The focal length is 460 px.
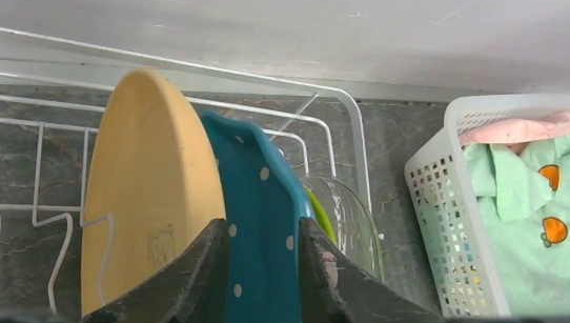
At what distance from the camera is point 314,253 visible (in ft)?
0.36

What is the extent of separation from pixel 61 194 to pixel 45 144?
1.59 inches

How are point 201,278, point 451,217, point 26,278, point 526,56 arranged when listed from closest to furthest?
point 201,278 < point 26,278 < point 451,217 < point 526,56

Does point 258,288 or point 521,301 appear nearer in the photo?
point 258,288

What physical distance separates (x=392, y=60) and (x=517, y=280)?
28.7 cm

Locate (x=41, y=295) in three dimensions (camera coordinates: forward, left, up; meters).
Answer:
(0.309, 0.171, -0.094)

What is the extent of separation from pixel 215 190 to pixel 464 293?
0.37 metres

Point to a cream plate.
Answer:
(146, 180)

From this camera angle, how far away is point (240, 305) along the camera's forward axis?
0.24 metres

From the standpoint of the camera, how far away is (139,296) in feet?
0.28

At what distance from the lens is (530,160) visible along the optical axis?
56.5 centimetres

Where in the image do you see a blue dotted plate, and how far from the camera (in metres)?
(262, 201), 0.232 metres

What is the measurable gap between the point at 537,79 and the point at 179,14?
0.55 meters

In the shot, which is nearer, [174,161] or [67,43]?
[174,161]

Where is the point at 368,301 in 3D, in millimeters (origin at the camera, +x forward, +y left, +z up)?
(82, -15, -25)

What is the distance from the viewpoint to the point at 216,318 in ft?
0.35

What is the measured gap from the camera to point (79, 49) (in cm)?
36.3

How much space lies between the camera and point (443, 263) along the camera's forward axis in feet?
1.54

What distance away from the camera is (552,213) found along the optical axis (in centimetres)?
56.5
